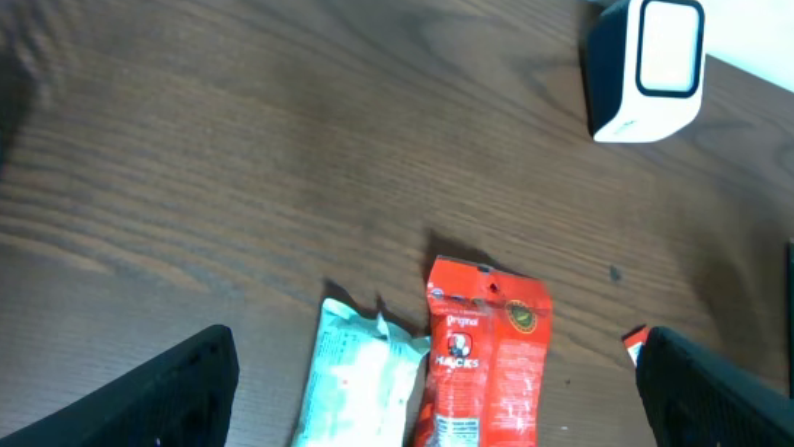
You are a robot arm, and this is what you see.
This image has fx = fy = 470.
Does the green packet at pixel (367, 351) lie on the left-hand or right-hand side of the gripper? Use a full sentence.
The green packet at pixel (367, 351) is positioned to the gripper's left.
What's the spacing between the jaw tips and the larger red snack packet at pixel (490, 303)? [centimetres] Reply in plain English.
Distance from the fingertips to the larger red snack packet at pixel (490, 303): 26.8 cm.
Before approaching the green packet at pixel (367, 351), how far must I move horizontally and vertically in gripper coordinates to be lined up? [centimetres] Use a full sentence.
Aligning the claw with the green packet at pixel (367, 351) in the tool frame takes 4.5 cm left and 16.8 cm down.
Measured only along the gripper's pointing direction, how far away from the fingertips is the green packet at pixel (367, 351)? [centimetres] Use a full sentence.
The approach depth from the fingertips to the green packet at pixel (367, 351) is about 16.5 cm.
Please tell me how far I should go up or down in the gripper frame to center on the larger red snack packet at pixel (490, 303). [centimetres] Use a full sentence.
The TCP, moving up or down in the gripper's own frame to center on the larger red snack packet at pixel (490, 303), needs to go 16.3 cm down.
